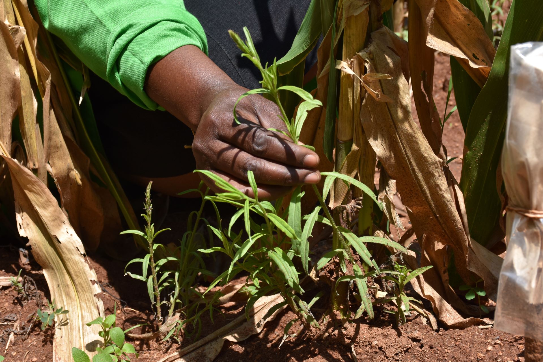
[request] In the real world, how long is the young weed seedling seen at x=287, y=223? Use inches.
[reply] 11.0 inches.
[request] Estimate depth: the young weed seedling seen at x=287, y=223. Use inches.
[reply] 25.4 inches.
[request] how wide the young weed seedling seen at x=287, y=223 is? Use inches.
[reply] 6.6 inches.
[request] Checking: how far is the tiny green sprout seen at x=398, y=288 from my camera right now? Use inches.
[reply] 29.2 inches.
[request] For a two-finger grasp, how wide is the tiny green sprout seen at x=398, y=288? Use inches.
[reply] 2.3 inches.
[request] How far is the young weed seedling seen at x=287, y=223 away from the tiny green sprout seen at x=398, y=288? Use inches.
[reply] 6.6 inches.
